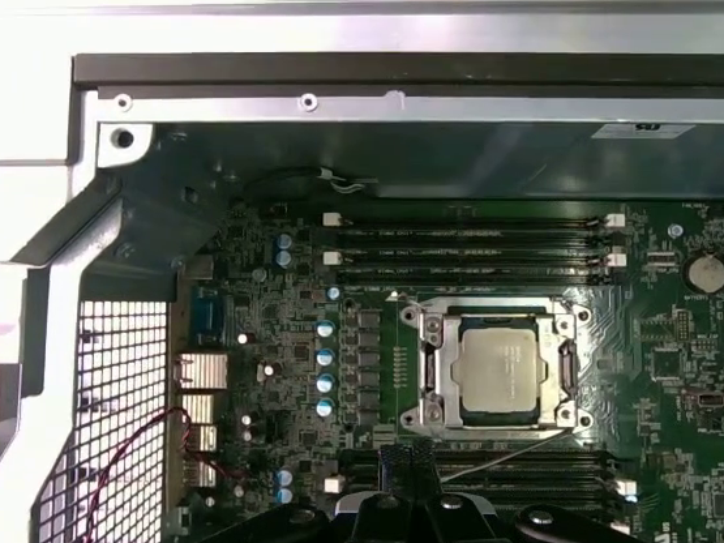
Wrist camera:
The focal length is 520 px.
| point x=187, y=213 → the silver cpu cover @ x=444, y=372 length | 15.0 centimetres |
| the silver cpu cover @ x=444, y=372 distance to camera | 27.0 centimetres |
| point x=506, y=494 / point x=228, y=338 distance | 16.9 centimetres |
| range delta point x=506, y=494 minus point x=252, y=124 | 12.9 centimetres |
| direct distance point x=252, y=124–point x=22, y=71 | 6.3 centimetres |
| nearer item, point x=535, y=261 vs point x=22, y=71 | Point x=22, y=71 |
| line length point x=5, y=501 to point x=535, y=261 | 24.2 centimetres |
| camera range to point x=187, y=213 | 20.3 centimetres |
